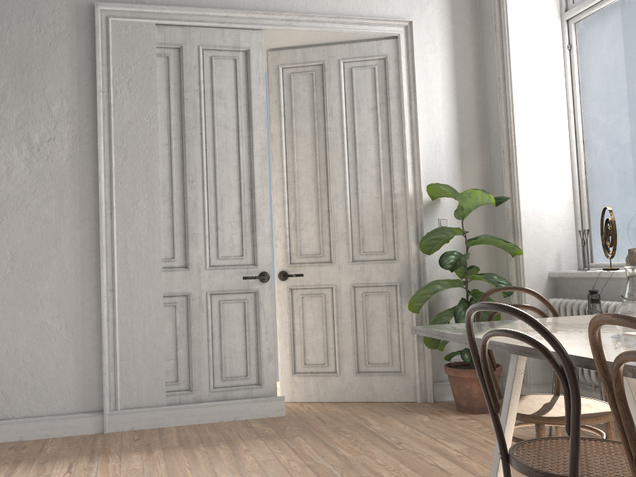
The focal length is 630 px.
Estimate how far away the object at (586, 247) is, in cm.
436.3
